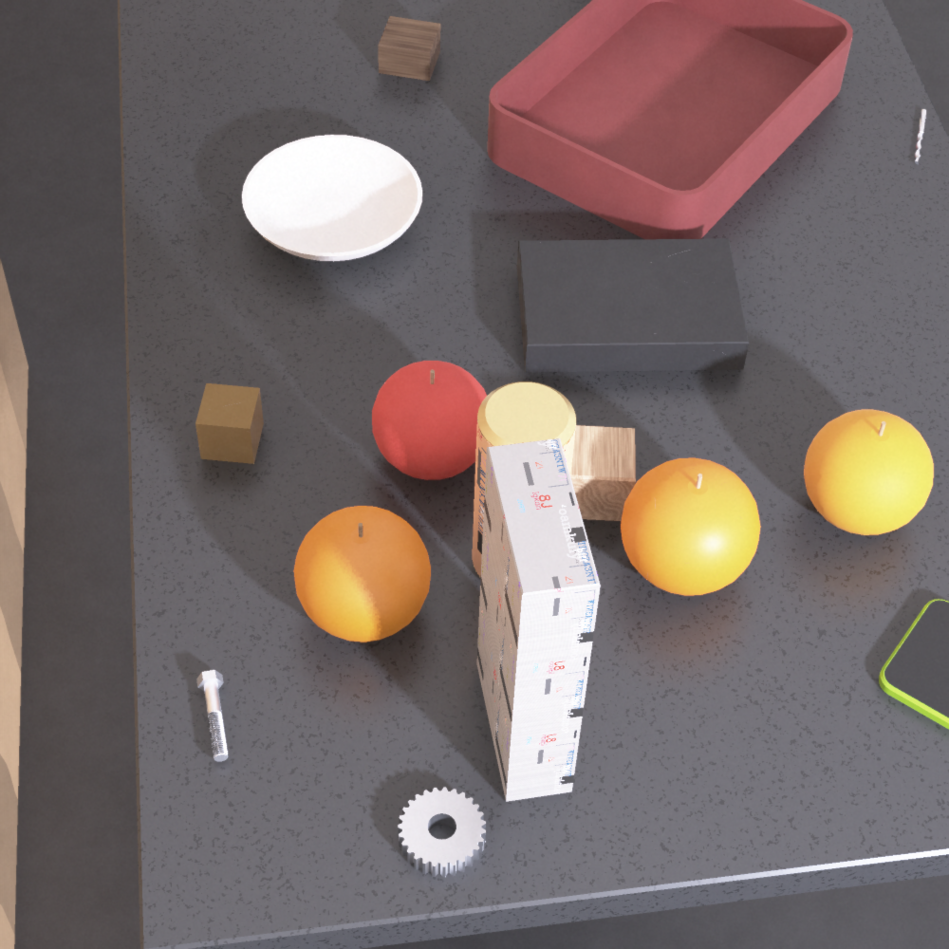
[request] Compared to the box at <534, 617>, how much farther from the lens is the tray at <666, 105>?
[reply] Roughly 0.50 m.
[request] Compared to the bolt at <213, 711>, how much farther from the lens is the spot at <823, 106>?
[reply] Roughly 0.35 m.
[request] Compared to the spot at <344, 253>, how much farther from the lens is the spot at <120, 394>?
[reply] Roughly 1.21 m.
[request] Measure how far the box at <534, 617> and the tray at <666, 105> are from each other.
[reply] Roughly 0.62 m.
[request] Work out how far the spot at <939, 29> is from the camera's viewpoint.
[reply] Roughly 2.93 m.
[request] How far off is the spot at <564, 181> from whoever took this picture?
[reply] Roughly 1.22 m.
